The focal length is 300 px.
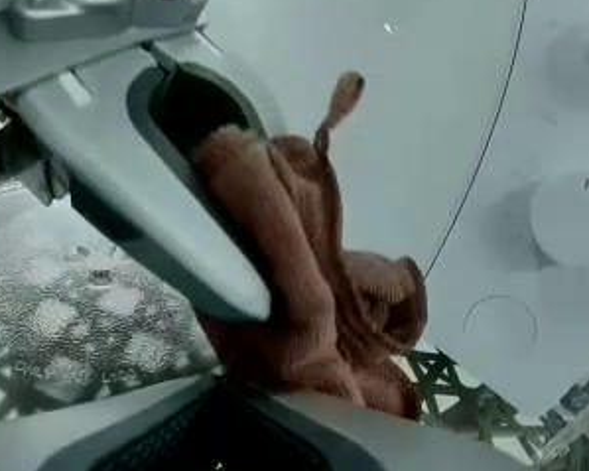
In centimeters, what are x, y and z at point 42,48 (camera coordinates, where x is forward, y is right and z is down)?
(6.8, -8.4, -6.7)

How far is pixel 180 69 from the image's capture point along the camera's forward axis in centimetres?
10.5

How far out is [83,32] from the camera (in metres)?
0.077

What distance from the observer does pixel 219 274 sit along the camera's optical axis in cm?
9.1

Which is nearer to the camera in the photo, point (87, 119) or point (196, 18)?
point (87, 119)

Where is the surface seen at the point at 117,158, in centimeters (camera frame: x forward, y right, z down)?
(8.0, -5.5, -2.5)

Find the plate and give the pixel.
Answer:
(22, 308)

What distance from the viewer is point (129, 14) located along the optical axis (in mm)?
86

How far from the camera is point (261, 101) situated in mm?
125

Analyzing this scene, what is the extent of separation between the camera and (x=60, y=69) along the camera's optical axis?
0.236 ft

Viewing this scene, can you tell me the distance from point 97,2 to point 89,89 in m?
0.035

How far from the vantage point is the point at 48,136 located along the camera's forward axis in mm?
70

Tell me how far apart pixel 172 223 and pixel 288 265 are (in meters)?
0.041

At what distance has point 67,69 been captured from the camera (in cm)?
7.5

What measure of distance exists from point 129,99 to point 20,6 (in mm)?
54
